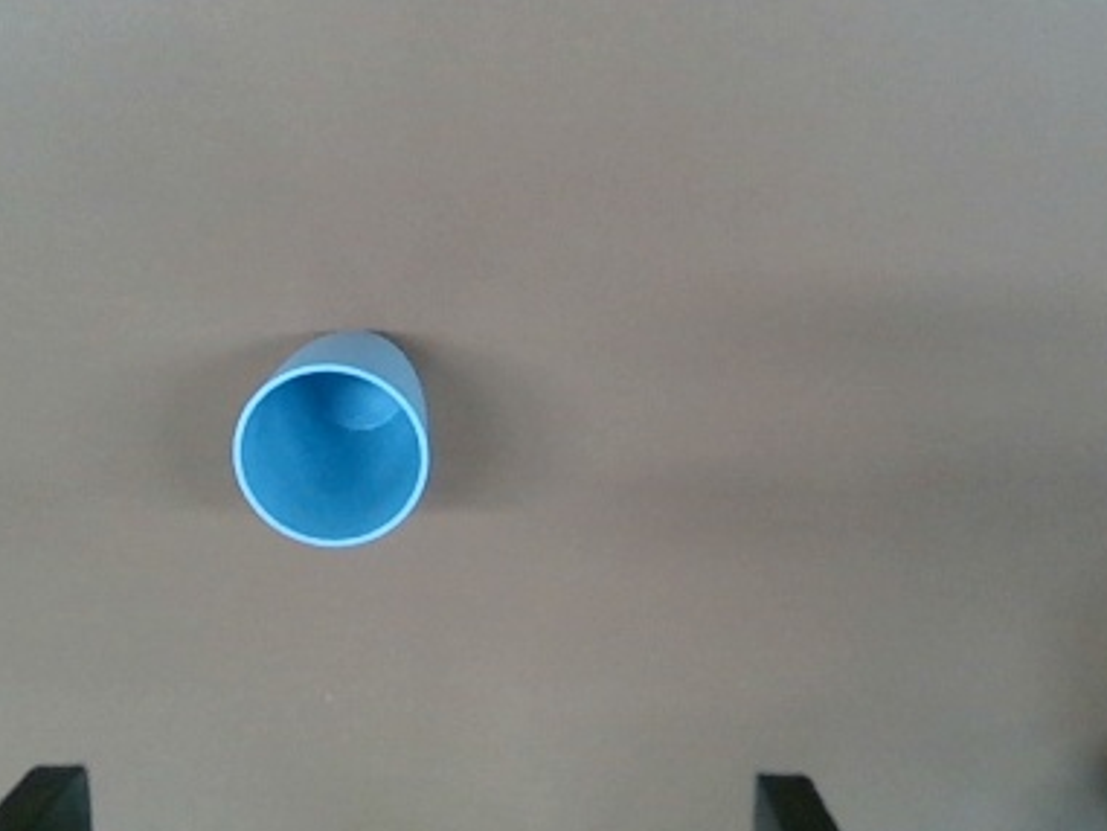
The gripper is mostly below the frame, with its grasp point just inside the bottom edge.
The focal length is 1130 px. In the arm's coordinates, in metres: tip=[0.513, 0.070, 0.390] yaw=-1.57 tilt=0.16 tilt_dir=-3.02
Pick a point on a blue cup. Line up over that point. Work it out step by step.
Blue cup: at (335, 431)
Going straight down, the gripper lands at: (459, 295)
Gap right in the image ≈ -0.061 m
Gap up in the image ≈ -0.063 m
Image right, in the arm's axes = (cos(yaw), sin(yaw)) = (cos(-1.57), sin(-1.57)) = (0.001, -1.000)
Image up, in the arm's axes = (-sin(yaw), cos(yaw)) = (1.000, 0.001)
Move = gap right × image right + gap up × image up = -0.061 × (0.001, -1.000) + (-0.063) × (1.000, 0.001) = (-0.063, 0.061) m
Target = tip + move = (0.513, 0.070) + (-0.063, 0.061) = (0.450, 0.131) m
Length of the move = √((-0.063)² + 0.061²) = 0.088 m
Lined up before the move (within 0.02 m)? 0.088 ≥ 0.02, so no
